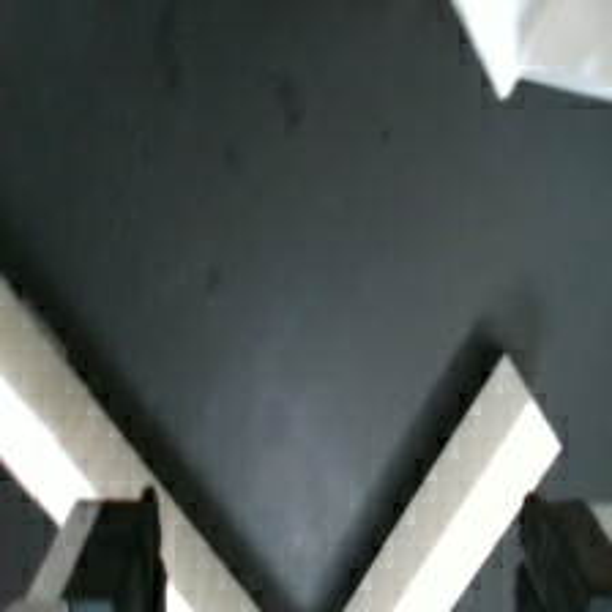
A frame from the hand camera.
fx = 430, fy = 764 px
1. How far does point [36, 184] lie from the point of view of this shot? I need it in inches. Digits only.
8.1
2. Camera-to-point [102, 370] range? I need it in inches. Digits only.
8.8
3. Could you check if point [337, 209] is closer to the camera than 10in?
Yes.
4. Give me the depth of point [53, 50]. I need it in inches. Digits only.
7.6
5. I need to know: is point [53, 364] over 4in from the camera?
Yes.
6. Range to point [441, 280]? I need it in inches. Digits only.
8.3
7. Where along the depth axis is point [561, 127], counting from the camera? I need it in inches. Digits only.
7.8
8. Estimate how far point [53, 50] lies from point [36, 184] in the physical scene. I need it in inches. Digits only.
1.5
